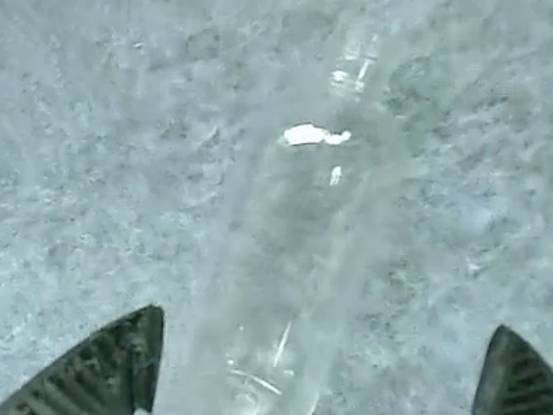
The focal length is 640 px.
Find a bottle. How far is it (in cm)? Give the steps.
Position in the image: (280, 303)
Edge pixels: (239, 216), (366, 266)
Span in pixels = √((366 - 239)² + (266 - 216)²) = 136 px
True span ≈ 4.5 cm
Distance = focal length × true span / span in pixels = 640 × 4.5 / 136 = 21.2 cm
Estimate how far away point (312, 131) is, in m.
0.198
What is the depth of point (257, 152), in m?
0.208
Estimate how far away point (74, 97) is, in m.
0.246
